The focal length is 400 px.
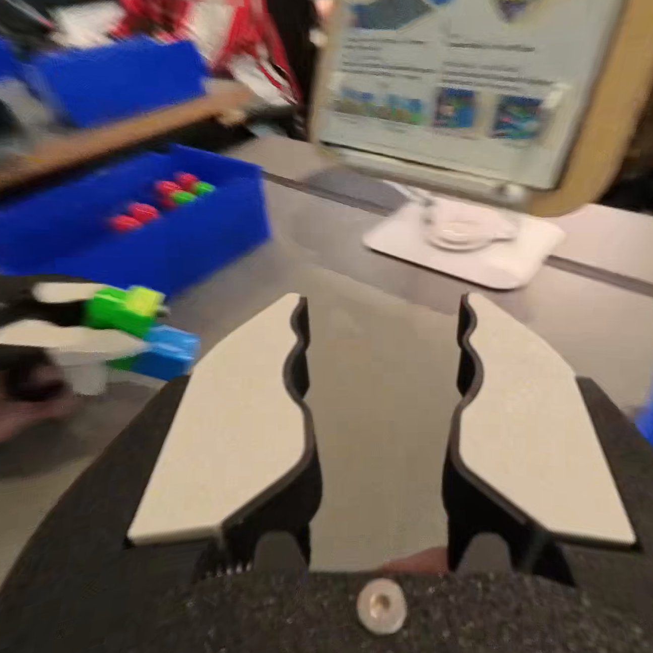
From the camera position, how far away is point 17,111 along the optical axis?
3.446 feet

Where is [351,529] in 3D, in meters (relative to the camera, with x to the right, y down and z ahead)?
(0.021, 0.143, 0.283)

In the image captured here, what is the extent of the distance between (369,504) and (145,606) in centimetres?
26.0

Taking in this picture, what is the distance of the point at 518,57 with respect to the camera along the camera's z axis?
328 millimetres

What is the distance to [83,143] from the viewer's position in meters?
0.797

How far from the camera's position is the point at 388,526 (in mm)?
277

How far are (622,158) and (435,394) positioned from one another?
148.6cm

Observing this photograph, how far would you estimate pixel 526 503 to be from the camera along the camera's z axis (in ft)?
0.199

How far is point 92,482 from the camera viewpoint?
0.244ft

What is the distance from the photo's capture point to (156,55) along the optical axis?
843mm

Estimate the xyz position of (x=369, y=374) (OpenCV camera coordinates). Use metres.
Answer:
(0.045, 0.047, 0.385)

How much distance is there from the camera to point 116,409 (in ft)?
1.374

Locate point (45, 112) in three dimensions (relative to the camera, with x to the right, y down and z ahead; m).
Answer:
(-0.602, -0.472, 1.004)

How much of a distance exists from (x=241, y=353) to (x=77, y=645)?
58 millimetres

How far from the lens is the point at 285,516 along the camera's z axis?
7.2 cm

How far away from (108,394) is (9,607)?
1.354ft
